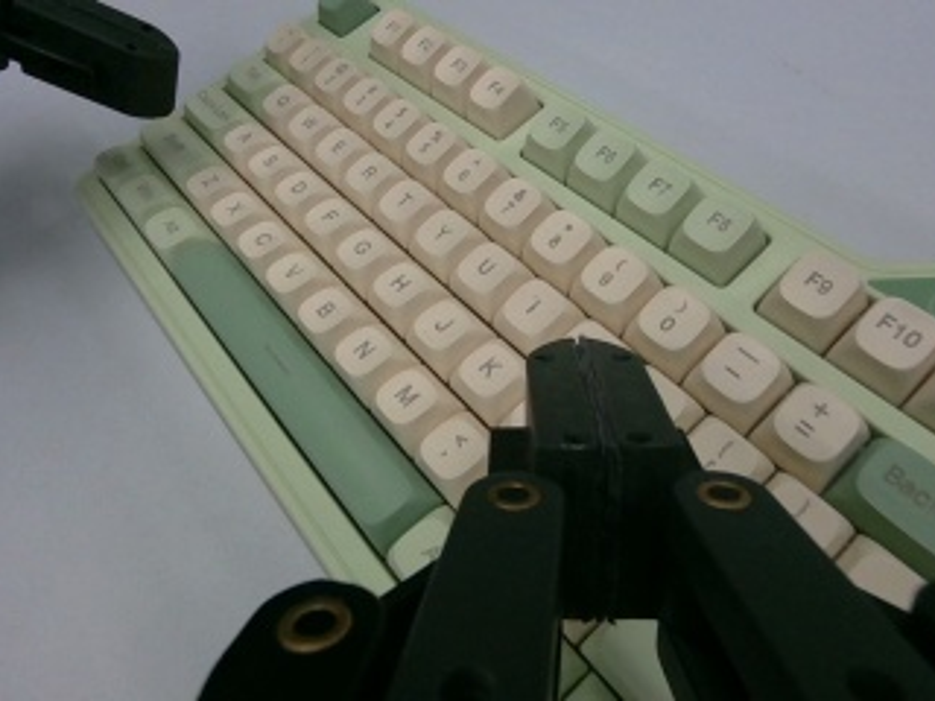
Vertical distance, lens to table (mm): 159
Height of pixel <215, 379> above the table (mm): 22
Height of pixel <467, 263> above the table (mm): 31
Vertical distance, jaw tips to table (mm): 60
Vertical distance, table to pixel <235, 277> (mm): 27
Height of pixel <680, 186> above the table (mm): 39
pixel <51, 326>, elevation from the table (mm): 0
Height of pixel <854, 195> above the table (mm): 0
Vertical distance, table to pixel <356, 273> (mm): 29
